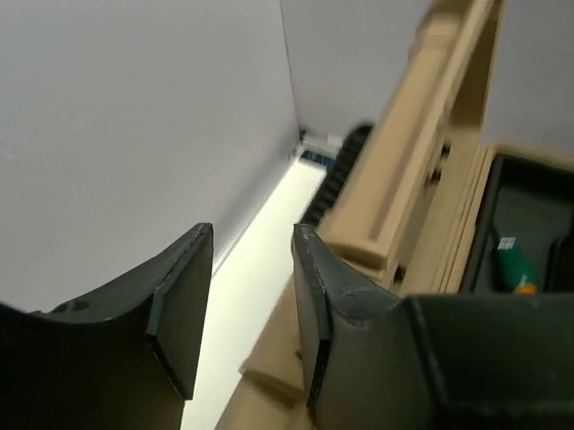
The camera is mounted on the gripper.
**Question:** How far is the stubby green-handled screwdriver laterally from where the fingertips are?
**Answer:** Around 25.5 centimetres to the right.

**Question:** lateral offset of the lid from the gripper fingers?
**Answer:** Probably 9.1 centimetres to the right.

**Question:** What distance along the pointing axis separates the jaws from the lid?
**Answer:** Approx. 8.1 centimetres.

